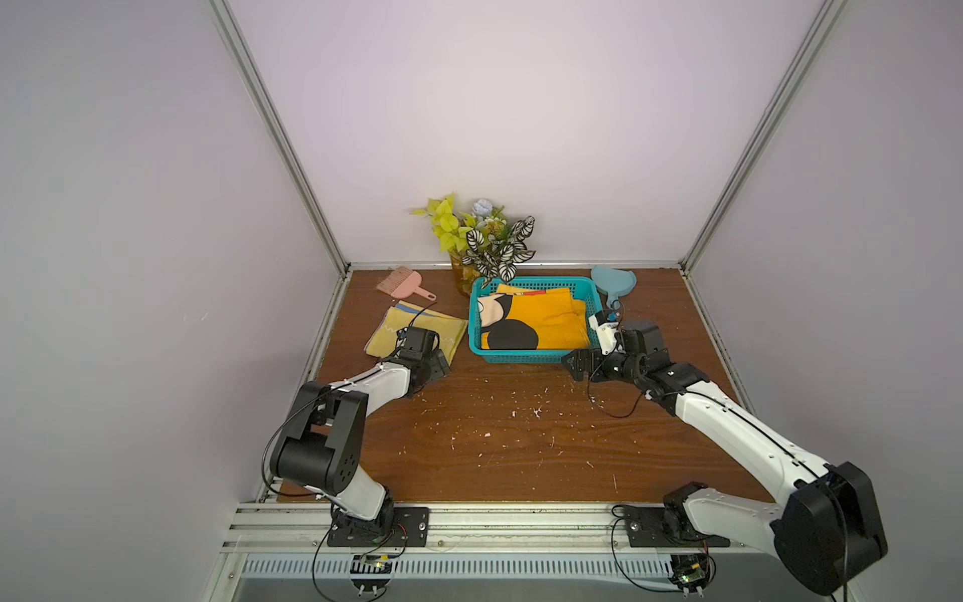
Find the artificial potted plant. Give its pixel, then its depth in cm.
(487, 243), 92.8 cm
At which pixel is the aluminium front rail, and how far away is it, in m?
(255, 566), 0.717 m
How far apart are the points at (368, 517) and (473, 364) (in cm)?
44.8
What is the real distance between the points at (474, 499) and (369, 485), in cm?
26.9
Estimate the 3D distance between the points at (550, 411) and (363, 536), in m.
0.478
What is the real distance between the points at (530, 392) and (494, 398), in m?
0.095
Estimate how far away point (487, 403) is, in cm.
92.5
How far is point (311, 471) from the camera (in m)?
0.452
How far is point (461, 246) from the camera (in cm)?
90.8
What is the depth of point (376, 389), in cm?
57.0
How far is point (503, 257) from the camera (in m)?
0.940
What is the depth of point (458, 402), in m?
0.933
